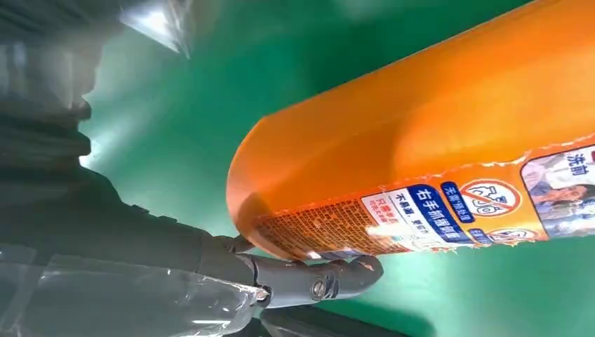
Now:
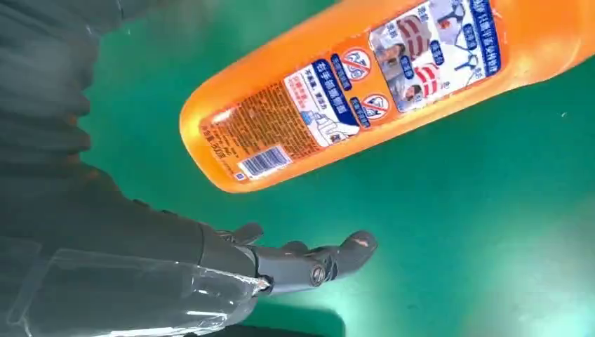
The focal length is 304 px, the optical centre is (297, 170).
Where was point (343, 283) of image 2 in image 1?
[461, 332]
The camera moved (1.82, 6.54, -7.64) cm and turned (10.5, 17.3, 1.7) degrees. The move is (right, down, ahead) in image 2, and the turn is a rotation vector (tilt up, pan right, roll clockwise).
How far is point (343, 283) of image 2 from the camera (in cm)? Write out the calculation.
Match in image 1: (461, 332)
Lens distortion: small
Corrected for the turn = (461, 332) rotated by (-10.5, -17.3, -1.7) degrees = (373, 384)
Parallax in y = 384 - 283 = 101 px
Pixels from centre = 384 - 170 = 214 px
Depth = (focal length × move down - pixels from centre × move ahead) / parallax = (304 × 6.54 - 214 × (-7.64)) / 101 = (1988.16 - (-1634.96)) / 101 = 3623.12 / 101 = 35.9 cm
